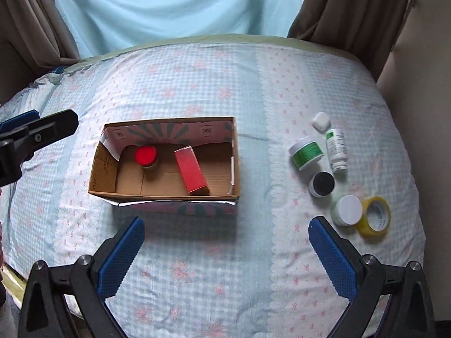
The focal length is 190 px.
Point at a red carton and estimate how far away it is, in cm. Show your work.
Pixel: (191, 175)
Endpoints: (181, 173), (199, 166)
Size in pixels = √((199 - 181)² + (173 - 166)²) = 19 px
Physical size ≈ 4.3 cm
Distance from the camera = focal length × physical size / size in pixels = 190 × 4.3 / 19 = 43.0 cm
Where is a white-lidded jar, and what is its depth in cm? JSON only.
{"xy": [347, 210], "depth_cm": 35.6}
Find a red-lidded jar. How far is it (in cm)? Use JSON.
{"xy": [146, 156], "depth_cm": 42.0}
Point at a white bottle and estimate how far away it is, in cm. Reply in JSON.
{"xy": [336, 149], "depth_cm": 41.0}
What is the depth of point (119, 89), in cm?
57.0
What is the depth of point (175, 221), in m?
0.400
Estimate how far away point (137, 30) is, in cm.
79.0
